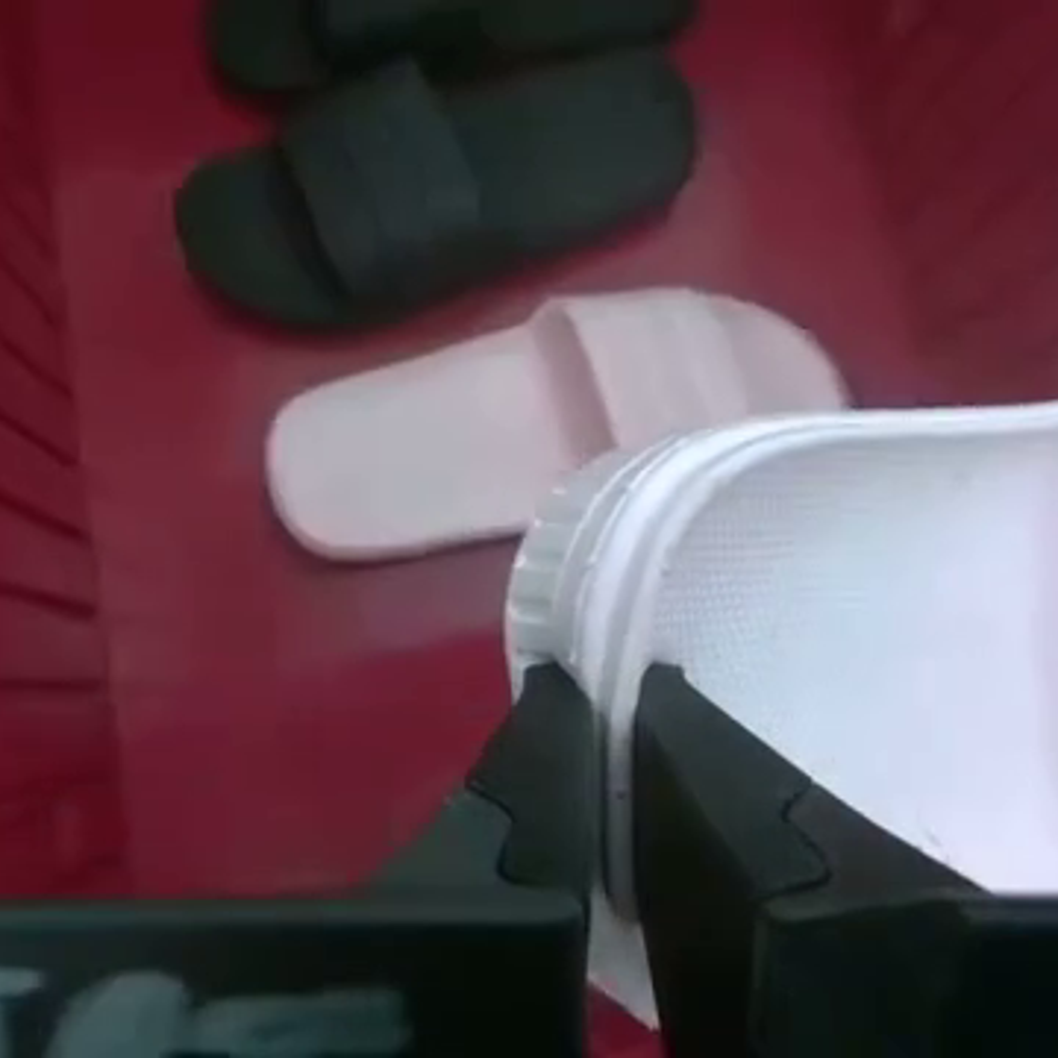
<question>Depth of the strap at (371, 145) from the viewer? No need to be exact.</question>
<answer>~39 centimeters</answer>
<question>how wide the strap at (371, 145) is? No need to be exact.</question>
<answer>~7 centimeters</answer>
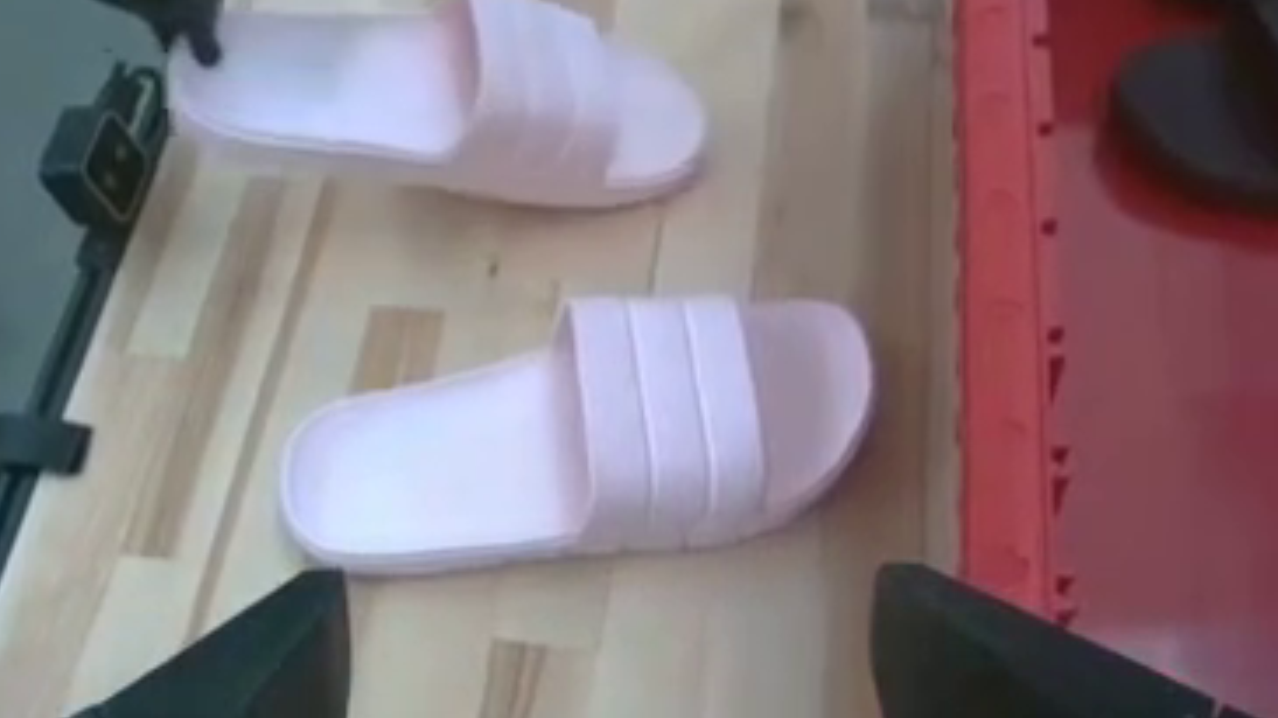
<question>Depth of the light pink slide at (649, 439) from the viewer? No need to be exact.</question>
<answer>~43 centimeters</answer>
<question>how wide the light pink slide at (649, 439) is? No need to be exact.</question>
<answer>~10 centimeters</answer>
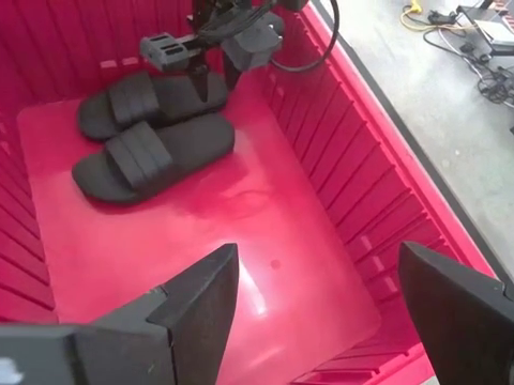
<question>Depth of the strap at (134, 102) from the viewer? No need to be exact.</question>
<answer>~51 centimeters</answer>
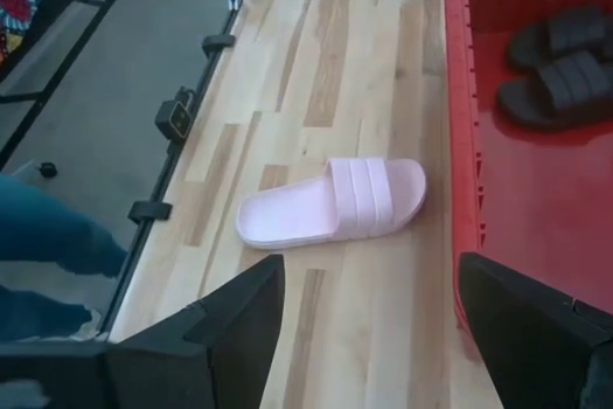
<question>Depth of the strap at (576, 27) from the viewer? No need to be exact.</question>
<answer>~53 centimeters</answer>
